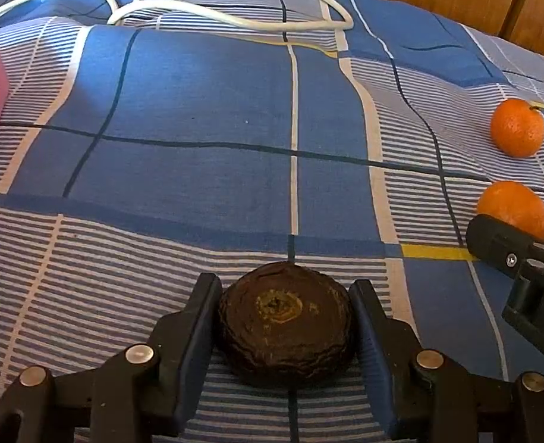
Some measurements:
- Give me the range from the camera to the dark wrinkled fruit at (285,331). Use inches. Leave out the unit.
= 3.9
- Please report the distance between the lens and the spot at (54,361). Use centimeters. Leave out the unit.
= 9.6
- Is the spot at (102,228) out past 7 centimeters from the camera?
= Yes.
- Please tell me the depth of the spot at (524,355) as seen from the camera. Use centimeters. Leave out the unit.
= 11.4
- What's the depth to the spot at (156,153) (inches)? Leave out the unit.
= 6.2
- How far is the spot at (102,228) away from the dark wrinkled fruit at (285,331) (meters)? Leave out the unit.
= 0.080
